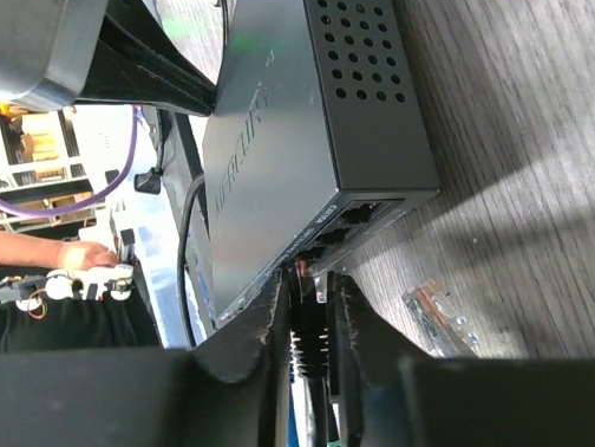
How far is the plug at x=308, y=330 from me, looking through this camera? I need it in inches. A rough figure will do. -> 5 inches, roughly.
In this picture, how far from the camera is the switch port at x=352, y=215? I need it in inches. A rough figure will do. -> It's 5 inches away.
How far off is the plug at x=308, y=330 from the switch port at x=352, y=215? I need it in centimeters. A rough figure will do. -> Straight line: 3 centimeters.
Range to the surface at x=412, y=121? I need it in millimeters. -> I'd estimate 119 millimeters.
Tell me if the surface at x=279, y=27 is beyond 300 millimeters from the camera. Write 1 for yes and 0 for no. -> 0
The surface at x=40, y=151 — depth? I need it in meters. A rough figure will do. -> Roughly 2.93 meters from the viewpoint.
